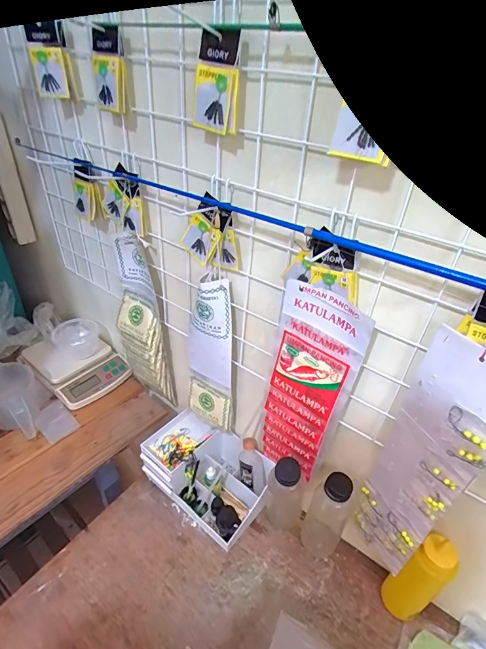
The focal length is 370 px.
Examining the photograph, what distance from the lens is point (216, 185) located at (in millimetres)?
466

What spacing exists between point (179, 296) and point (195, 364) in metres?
0.128

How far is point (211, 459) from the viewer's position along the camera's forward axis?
73.7cm

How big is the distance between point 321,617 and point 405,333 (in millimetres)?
493

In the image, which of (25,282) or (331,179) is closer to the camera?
(331,179)

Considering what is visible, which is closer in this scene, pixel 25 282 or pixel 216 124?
pixel 216 124

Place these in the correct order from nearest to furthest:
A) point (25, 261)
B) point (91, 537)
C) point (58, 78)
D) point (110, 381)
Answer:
point (58, 78) < point (91, 537) < point (110, 381) < point (25, 261)

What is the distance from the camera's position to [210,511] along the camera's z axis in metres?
0.681

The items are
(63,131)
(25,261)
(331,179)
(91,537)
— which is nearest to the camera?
(331,179)

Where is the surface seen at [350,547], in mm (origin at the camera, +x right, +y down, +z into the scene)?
(197, 407, 666)

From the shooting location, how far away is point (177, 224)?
1.871 feet

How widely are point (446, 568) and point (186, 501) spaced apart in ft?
1.455

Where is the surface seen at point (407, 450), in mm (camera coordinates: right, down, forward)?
(206, 157, 456)

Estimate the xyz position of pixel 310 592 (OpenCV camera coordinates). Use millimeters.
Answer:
(112, 446, 609)

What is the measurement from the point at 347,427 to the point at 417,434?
0.117 metres

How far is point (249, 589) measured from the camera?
0.609m

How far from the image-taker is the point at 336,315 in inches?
17.21

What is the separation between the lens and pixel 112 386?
0.817 metres

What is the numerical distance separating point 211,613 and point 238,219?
2.004 feet

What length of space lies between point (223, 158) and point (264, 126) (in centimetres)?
7.0

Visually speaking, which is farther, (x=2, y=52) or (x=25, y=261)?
(x=25, y=261)

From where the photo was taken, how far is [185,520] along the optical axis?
0.692 meters

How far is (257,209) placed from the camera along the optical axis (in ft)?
1.477
